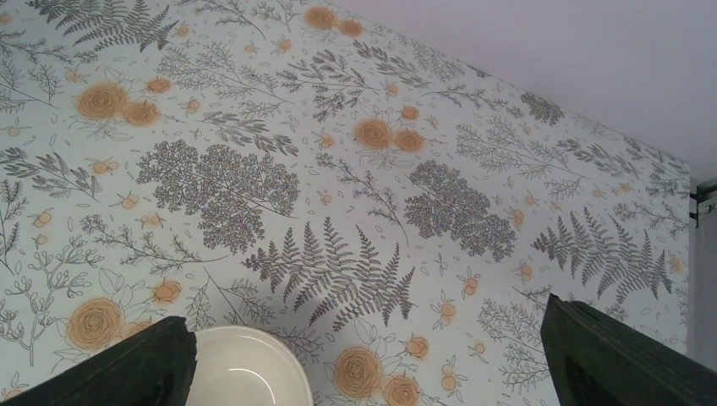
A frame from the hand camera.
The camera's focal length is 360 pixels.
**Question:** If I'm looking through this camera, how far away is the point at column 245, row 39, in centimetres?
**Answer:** ~42.6 centimetres

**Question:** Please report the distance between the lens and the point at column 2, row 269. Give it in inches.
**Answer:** ~11.5 inches

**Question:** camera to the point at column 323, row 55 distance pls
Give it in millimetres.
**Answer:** ~433 millimetres

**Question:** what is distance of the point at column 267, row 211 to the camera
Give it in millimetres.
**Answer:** ~346 millimetres

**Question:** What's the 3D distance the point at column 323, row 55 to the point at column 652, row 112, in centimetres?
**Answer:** ~39.0 centimetres

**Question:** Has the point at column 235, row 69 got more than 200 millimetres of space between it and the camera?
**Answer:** yes

